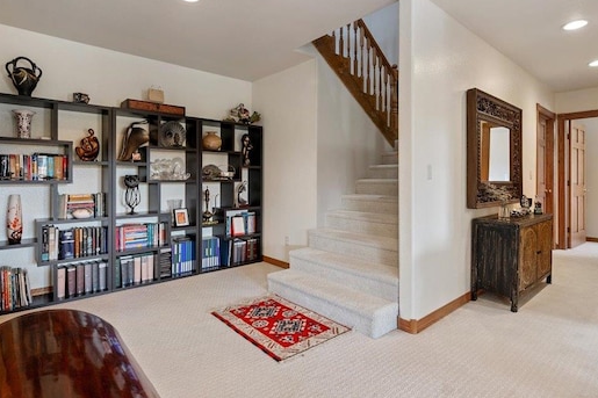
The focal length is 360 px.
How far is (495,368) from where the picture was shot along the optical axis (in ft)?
7.06

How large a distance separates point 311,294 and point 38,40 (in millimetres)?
3319

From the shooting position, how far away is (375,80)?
15.3 ft

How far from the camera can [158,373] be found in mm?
2071

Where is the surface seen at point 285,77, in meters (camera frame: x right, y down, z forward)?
(-0.17, -1.47, 4.27)

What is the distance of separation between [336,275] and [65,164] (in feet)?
8.55

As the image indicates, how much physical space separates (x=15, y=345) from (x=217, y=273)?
126 inches

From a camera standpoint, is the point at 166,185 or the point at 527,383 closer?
the point at 527,383

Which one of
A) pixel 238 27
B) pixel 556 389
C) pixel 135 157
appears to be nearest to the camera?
pixel 556 389

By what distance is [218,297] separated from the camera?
3.31 metres

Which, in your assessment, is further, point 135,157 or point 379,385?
point 135,157

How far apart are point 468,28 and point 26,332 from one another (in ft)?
11.9

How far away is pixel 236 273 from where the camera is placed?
413 cm

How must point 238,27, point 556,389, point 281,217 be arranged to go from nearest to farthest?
point 556,389
point 238,27
point 281,217

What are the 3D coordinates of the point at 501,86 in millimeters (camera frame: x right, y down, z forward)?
(2097, -1177, 3750)

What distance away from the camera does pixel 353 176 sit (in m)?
4.51

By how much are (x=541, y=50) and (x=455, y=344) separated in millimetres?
3102

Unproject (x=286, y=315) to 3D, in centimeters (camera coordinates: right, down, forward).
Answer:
(-11, 92, 292)

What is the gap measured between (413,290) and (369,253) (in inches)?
28.1

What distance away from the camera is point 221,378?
2.02m

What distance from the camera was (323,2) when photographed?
2635mm

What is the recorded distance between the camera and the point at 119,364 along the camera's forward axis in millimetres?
895

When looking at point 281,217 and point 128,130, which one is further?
point 281,217
